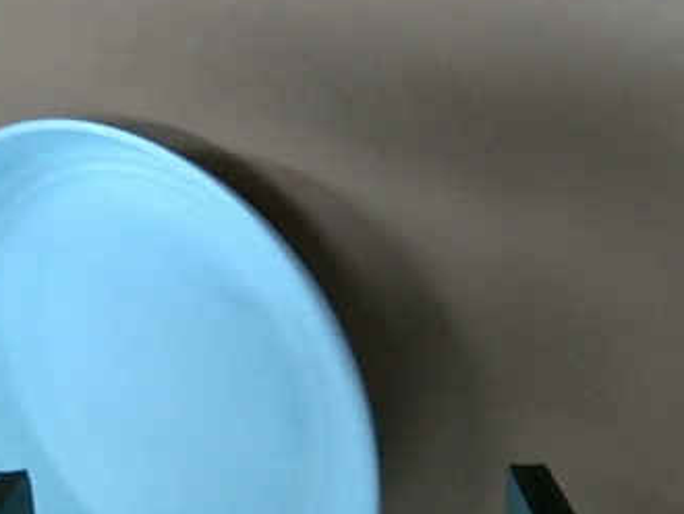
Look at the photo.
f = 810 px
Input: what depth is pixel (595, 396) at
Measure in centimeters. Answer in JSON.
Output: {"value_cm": 22.0}
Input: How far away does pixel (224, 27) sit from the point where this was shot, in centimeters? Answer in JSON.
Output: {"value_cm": 24.4}
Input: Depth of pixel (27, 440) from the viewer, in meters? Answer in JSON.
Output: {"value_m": 0.313}
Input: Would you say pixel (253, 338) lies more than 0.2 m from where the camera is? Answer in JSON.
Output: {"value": true}
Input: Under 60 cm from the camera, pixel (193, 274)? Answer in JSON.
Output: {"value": true}
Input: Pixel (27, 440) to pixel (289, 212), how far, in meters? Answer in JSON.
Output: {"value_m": 0.149}
